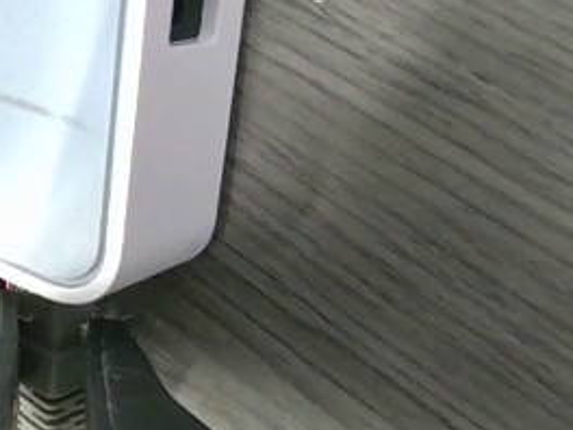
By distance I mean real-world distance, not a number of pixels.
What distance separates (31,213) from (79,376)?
0.04 m

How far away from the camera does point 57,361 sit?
144 millimetres

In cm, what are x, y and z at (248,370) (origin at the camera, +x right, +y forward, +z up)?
(-0.6, 14.4, -2.3)

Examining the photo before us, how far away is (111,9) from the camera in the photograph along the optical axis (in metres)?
0.11

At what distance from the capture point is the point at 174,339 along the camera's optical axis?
14.9 centimetres

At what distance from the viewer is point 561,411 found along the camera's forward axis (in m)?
0.12

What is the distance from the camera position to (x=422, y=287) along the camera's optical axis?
0.13 meters

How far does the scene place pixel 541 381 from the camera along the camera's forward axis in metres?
0.12

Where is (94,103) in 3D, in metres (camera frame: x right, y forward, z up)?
(-0.024, 0.113, 0.014)

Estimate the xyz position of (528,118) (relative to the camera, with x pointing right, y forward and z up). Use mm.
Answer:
(26, 115, 11)

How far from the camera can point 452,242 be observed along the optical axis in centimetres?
12.3

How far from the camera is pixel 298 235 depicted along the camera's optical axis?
0.13 m

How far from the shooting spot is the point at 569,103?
11.2 centimetres
